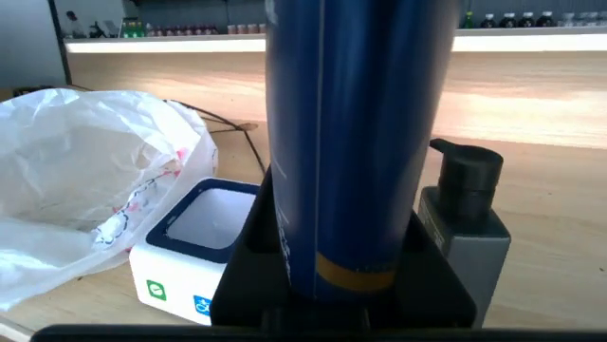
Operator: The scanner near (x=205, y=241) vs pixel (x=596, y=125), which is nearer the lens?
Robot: Going with the scanner near (x=205, y=241).
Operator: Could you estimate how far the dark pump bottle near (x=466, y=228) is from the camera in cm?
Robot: The dark pump bottle near (x=466, y=228) sits about 17.0 cm away.
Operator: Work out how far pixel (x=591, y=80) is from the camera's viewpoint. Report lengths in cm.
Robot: 43.7 cm, roughly.
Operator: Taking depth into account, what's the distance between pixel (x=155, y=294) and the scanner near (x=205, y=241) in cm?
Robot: Looks like 6.0 cm.
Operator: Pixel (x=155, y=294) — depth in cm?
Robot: It's about 24.6 cm away.
